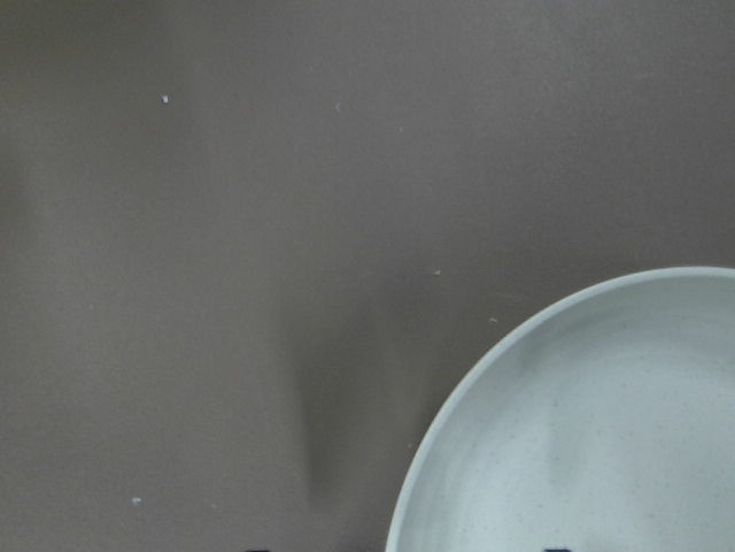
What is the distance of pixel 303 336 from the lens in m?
0.180

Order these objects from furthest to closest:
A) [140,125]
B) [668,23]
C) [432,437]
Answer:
1. [668,23]
2. [140,125]
3. [432,437]

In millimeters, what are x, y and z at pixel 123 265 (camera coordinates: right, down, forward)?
(-82, -5, 178)

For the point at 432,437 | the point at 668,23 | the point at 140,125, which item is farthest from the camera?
the point at 668,23

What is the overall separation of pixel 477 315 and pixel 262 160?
0.303 ft

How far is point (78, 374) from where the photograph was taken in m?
0.173

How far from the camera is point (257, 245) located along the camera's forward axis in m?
0.183

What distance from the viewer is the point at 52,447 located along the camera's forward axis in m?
0.170

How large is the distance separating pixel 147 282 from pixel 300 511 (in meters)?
0.091

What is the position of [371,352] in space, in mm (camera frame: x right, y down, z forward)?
(1, 25, 182)

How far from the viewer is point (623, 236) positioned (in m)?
0.194

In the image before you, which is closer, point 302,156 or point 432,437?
point 432,437

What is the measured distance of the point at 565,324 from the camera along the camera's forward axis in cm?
17.2

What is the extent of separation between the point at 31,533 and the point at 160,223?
0.346ft

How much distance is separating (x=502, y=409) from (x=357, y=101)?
0.387 ft

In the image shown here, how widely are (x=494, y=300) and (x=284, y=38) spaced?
0.120 meters

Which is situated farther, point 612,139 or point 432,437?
point 612,139

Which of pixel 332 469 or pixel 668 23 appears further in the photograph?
pixel 668 23

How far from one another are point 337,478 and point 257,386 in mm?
40

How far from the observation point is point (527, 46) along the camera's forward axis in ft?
0.654

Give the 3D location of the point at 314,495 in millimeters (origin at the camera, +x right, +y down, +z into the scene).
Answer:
(-18, 71, 175)

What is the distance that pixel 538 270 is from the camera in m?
0.190

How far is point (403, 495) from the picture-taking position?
157mm
